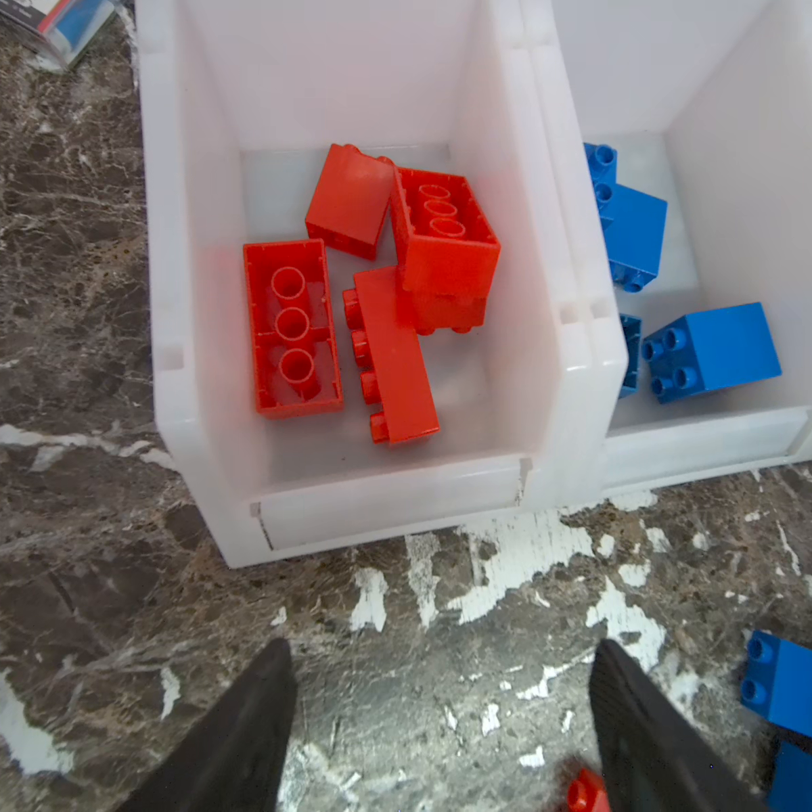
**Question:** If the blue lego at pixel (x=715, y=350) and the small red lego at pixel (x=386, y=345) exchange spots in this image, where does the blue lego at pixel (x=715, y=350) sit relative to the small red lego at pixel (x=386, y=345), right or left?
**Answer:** Left

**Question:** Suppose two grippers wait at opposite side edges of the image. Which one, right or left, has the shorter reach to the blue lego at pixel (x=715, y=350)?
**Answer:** Right

